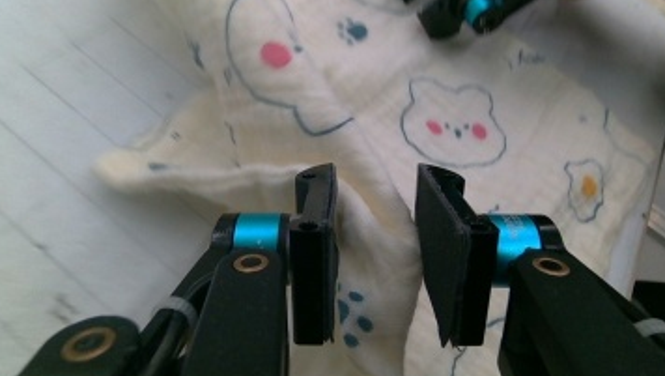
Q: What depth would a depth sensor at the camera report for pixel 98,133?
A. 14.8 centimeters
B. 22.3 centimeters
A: A
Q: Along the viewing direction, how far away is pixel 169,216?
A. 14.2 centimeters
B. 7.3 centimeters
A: A
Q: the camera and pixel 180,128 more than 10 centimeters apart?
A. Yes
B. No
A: A
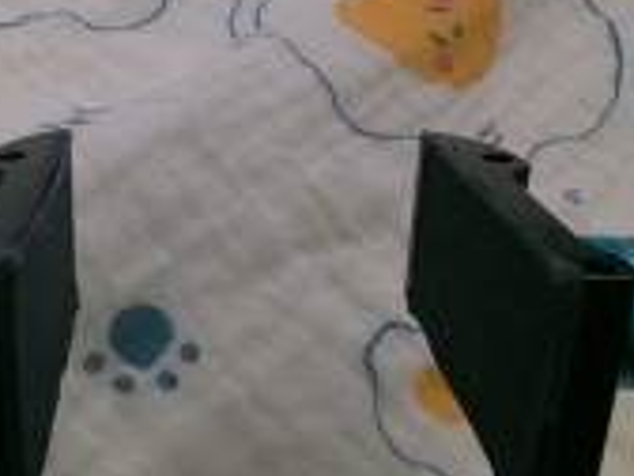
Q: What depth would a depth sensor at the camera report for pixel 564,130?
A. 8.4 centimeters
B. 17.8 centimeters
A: B
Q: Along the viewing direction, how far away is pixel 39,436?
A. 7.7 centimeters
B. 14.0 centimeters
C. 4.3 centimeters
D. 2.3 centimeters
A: A
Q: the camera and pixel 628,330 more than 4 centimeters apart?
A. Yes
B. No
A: A
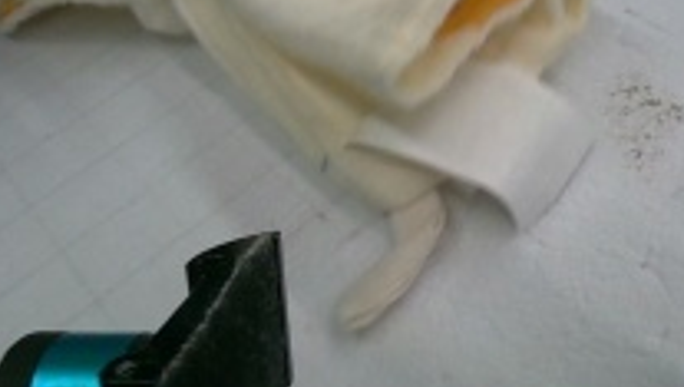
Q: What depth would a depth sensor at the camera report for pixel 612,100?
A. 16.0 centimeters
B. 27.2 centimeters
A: A
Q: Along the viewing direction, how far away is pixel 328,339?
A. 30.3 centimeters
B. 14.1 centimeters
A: B
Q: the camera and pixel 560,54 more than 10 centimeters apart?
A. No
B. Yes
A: B
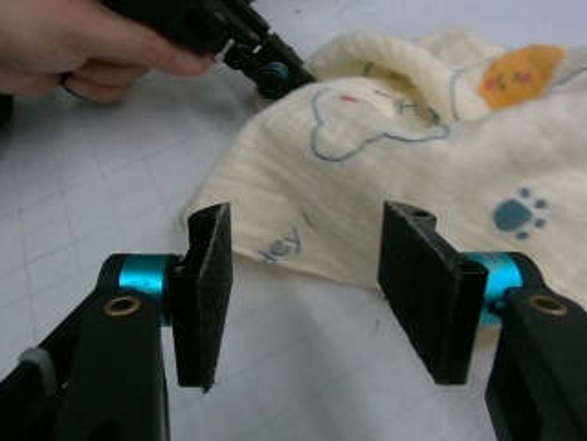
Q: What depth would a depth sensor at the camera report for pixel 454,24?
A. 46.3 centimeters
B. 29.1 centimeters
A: B
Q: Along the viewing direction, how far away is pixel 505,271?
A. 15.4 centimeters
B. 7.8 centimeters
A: B
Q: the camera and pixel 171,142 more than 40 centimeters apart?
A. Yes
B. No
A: B
